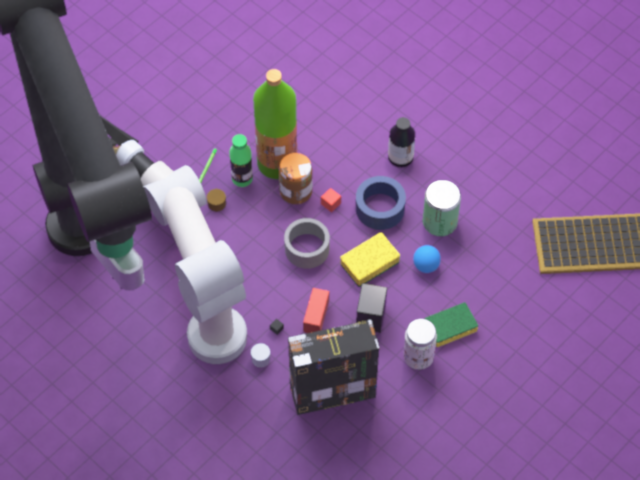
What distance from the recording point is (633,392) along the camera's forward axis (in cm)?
322.0

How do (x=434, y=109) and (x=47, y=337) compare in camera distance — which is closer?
(x=47, y=337)

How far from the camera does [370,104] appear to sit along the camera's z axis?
3586 mm

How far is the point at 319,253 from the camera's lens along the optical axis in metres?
3.331

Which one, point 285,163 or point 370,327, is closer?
point 370,327

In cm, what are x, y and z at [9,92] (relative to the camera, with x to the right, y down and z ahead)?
(-69.1, -32.8, 360.4)

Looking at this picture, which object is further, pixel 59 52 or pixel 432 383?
pixel 432 383

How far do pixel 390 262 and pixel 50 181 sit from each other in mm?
712

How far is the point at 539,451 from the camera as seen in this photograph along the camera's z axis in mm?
3154

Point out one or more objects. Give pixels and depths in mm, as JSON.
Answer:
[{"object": "jar", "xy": [419, 344], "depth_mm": 3155}, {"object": "block", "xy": [372, 305], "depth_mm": 3238}]

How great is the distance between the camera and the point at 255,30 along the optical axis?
3.694 meters

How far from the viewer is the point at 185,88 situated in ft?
11.841

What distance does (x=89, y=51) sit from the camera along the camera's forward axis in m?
3.663

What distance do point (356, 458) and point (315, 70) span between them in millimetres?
945

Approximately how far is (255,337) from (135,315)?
0.825 ft

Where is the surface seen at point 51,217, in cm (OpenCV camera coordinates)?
(-56.2, -4.7, 339.2)

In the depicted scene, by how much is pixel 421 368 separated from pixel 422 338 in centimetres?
10.2

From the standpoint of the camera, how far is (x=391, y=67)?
364.0cm
